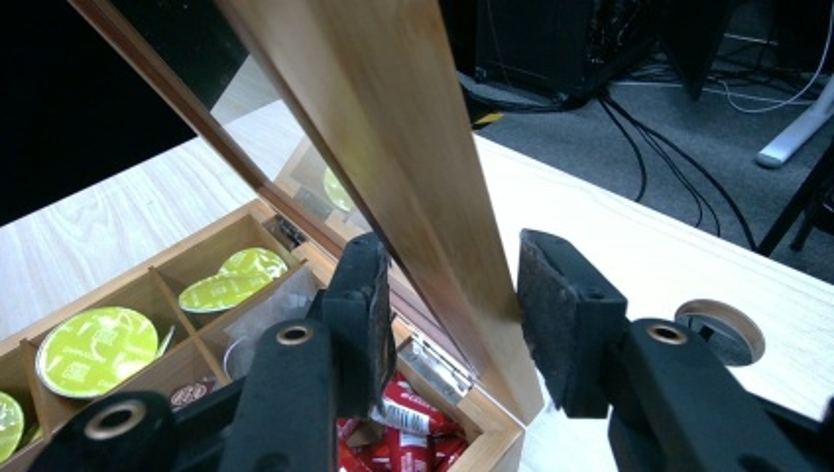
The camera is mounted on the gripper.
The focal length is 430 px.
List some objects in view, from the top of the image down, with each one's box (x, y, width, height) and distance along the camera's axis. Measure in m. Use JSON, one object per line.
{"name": "black computer tower", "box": [474, 0, 191, 98], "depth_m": 1.526}
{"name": "black cable", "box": [460, 83, 128, 31], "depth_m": 1.663}
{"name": "green coffee pod", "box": [218, 248, 71, 31], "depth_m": 0.287}
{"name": "green coffee pod", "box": [179, 271, 92, 42], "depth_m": 0.246}
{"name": "green coffee pod", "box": [35, 307, 122, 92], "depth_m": 0.230}
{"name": "red snack packet", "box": [370, 372, 92, 63], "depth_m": 0.188}

